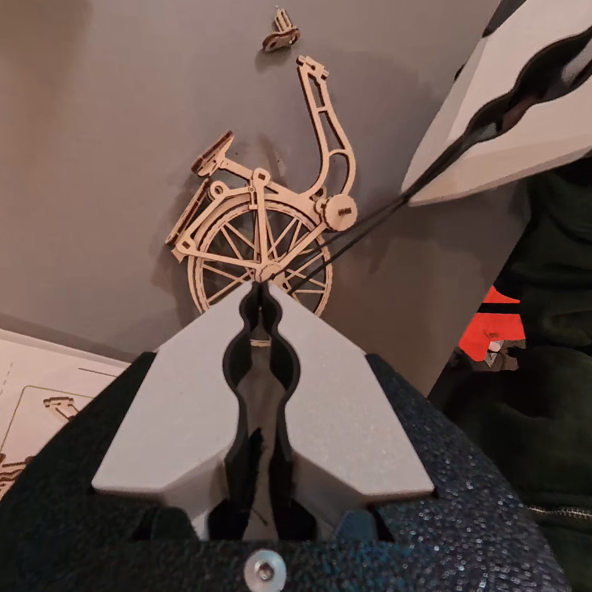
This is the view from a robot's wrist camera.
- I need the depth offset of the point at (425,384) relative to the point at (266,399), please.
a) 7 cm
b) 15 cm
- a) 7 cm
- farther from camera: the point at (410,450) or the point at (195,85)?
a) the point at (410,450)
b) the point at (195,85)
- b) the point at (195,85)
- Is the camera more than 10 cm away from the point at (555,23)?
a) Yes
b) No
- a) Yes
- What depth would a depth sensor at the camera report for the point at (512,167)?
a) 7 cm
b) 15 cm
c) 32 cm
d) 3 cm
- b) 15 cm
